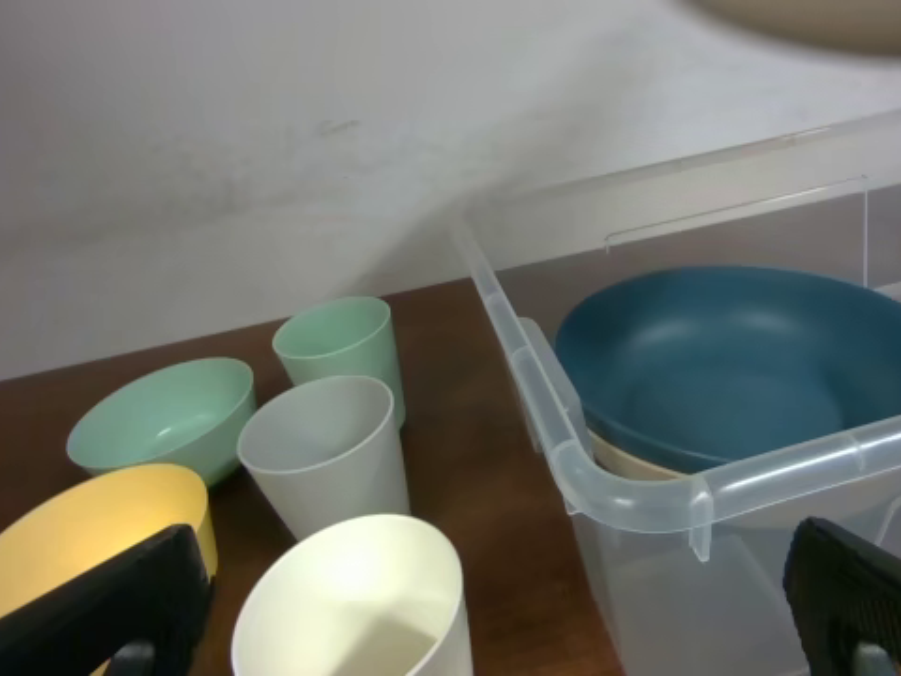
Input: Sideways move to line up with the white cup at pixel (320, 442), please.
Output: Left 100 millimeters.
Input: Sideways move to line up with the yellow bowl at pixel (128, 504), please.
Output: Left 211 millimeters.
Input: Would moving the gripper 270 millimeters in its pointing direction leave it still before the white cup at pixel (320, 442)?
Output: No.
Input: how far is the yellow bowl at pixel (128, 504) in front of gripper along the direction its pointing
Output: 193 millimeters.
